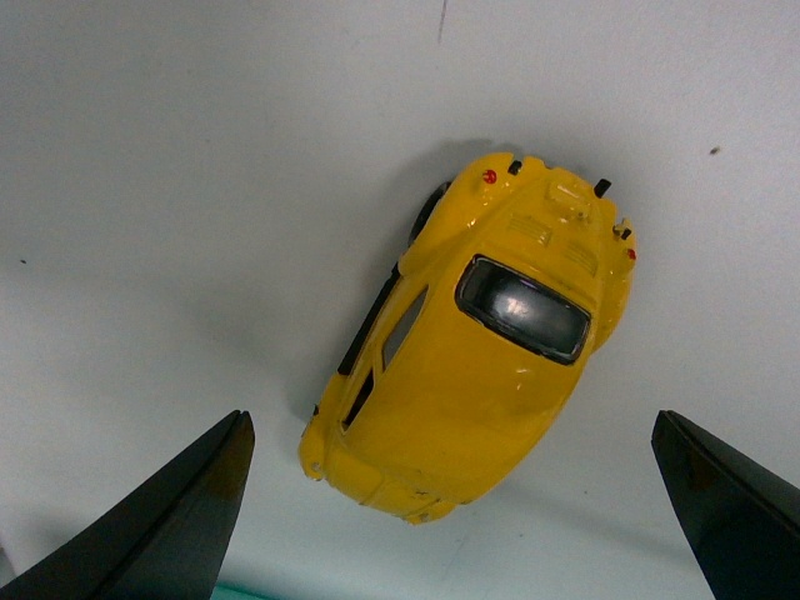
Q1. How would the gripper need to translate, in its own coordinates, for its tips to touch the yellow beetle toy? Answer in m. Answer in JSON. Positive means right and down and forward.
A1. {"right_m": 0.006, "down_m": -0.015, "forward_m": -0.002}

